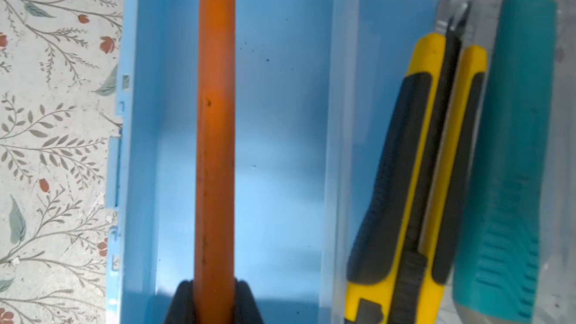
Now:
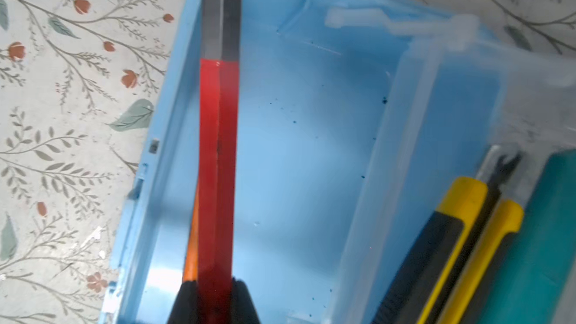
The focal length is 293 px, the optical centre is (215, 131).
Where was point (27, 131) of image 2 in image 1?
[20, 113]
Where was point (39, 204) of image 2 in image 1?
[41, 181]
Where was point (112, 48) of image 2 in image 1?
[86, 19]
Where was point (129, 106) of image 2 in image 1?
[112, 70]
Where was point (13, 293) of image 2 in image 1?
[28, 275]
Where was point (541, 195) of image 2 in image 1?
[506, 31]
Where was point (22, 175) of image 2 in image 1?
[21, 156]
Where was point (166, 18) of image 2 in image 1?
out of view
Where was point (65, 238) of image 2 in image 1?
[70, 210]
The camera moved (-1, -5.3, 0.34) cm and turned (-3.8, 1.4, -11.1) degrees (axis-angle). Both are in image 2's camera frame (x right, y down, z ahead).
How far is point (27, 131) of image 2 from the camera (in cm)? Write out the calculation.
Match in image 1: (20, 113)
Lens distortion: small
With the camera's turn undone = (20, 113) rotated by (3.8, -1.4, 11.1) degrees = (17, 54)
Parallax in y = 54 - 131 = -77 px
Pixels from centre = 54 - 131 = -77 px
Depth = (focal length · move down - pixels from centre · move ahead) / parallax = (293 · (-5.3) - (-77) · 0.34) / (-77) = (-1552.9 - (-26.18)) / (-77) = -1526.72 / (-77) = 19.8 cm
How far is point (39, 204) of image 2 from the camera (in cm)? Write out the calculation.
Match in image 1: (41, 181)
Lens distortion: small
With the camera's turn undone = (41, 181) rotated by (3.8, -1.4, 11.1) degrees = (28, 127)
Parallax in y = 127 - 204 = -77 px
Pixels from centre = 127 - 131 = -4 px
Depth = (focal length · move down - pixels from centre · move ahead) / parallax = (293 · (-5.3) - (-4) · 0.34) / (-77) = (-1552.9 - (-1.36)) / (-77) = -1551.54 / (-77) = 20.1 cm
